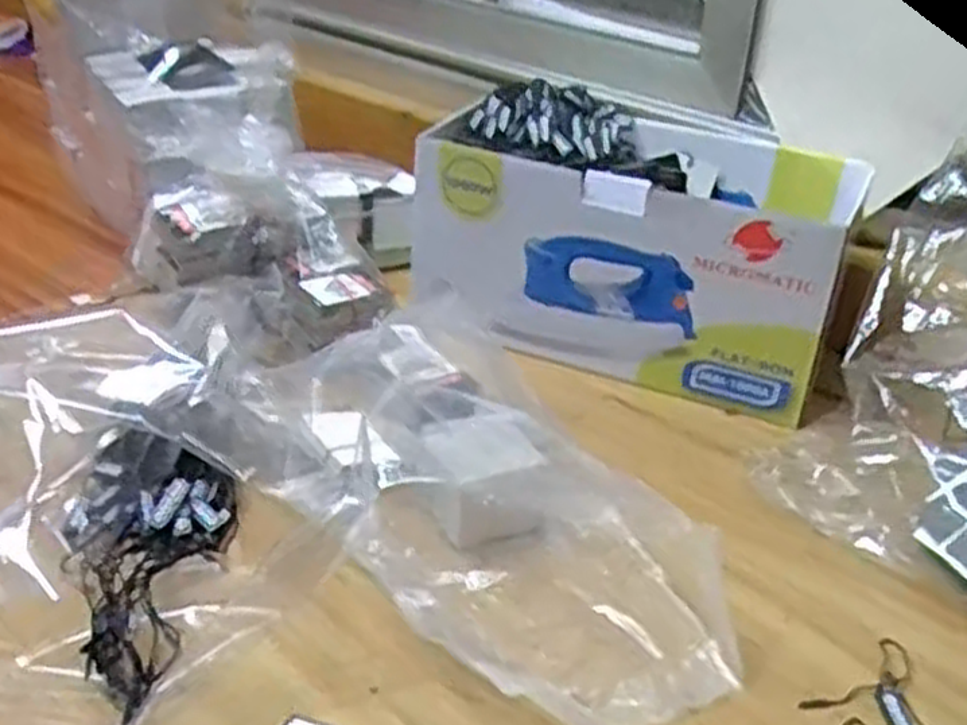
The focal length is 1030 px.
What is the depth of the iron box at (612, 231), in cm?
68.1
